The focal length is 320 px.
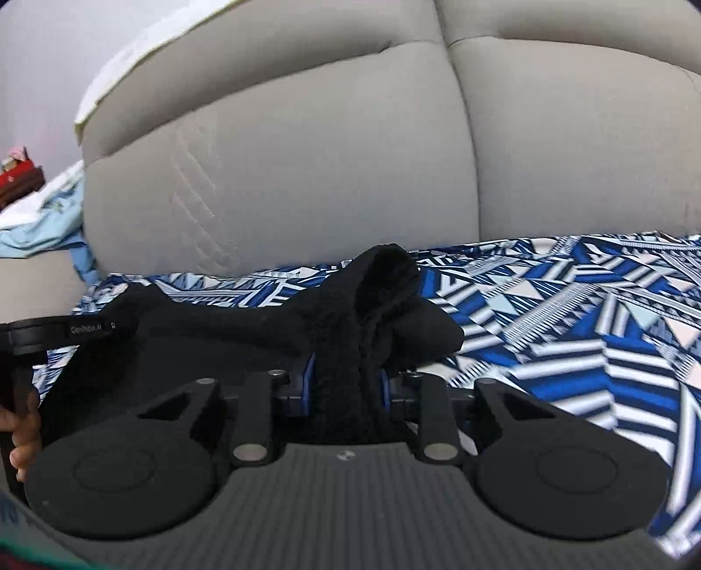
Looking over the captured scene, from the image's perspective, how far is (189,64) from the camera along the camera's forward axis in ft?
1.125

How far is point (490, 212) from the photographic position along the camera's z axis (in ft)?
1.074

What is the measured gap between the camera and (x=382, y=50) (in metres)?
0.315

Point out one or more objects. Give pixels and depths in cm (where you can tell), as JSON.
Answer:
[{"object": "dark wooden cabinet", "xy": [18, 184]}, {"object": "pants", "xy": [377, 303]}, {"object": "patterned cloth", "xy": [592, 316], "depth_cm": 17.5}, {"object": "grey sofa backrest", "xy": [307, 154], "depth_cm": 33.0}]

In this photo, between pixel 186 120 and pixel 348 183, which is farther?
pixel 186 120

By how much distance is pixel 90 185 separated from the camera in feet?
1.493

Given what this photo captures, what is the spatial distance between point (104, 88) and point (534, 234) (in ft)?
2.311

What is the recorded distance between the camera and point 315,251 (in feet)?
1.198

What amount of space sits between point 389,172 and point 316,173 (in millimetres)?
77

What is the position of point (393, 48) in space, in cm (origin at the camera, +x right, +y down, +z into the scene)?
(5.4, -26.8, 30.8)

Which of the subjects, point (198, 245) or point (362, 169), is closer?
point (362, 169)

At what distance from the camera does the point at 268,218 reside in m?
0.357

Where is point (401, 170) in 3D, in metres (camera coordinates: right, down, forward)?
(0.056, -0.113, 0.321)

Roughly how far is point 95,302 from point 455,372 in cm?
51.8

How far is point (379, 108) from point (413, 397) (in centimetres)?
30.6

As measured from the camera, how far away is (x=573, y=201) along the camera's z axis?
28.4cm

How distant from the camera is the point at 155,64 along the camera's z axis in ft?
1.148

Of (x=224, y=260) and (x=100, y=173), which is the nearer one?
(x=224, y=260)
